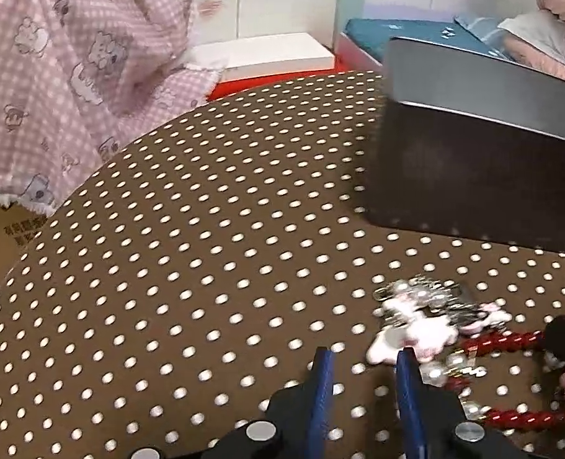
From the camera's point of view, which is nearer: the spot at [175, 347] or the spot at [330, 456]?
Looks like the spot at [330, 456].
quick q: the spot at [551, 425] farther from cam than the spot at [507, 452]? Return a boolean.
True
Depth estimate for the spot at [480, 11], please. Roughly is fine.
Roughly 136 cm.
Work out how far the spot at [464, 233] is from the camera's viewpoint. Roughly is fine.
It's about 17 cm away.
